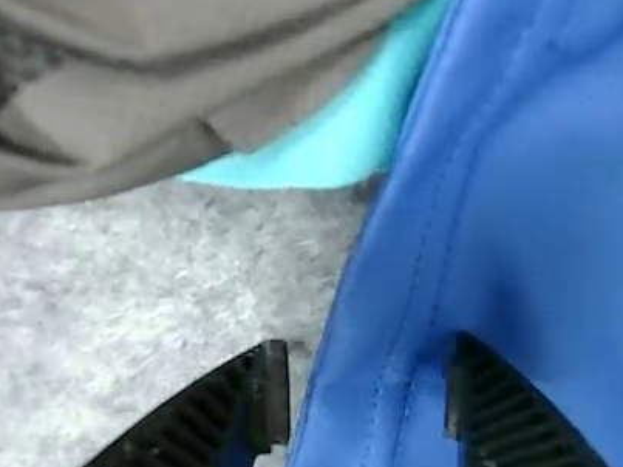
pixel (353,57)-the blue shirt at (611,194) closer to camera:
pixel (353,57)
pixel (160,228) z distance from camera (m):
0.115
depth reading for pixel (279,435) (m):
0.117
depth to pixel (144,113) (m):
0.083
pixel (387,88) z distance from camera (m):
0.096
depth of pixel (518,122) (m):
0.108
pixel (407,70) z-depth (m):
0.097
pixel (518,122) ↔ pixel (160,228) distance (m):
0.059
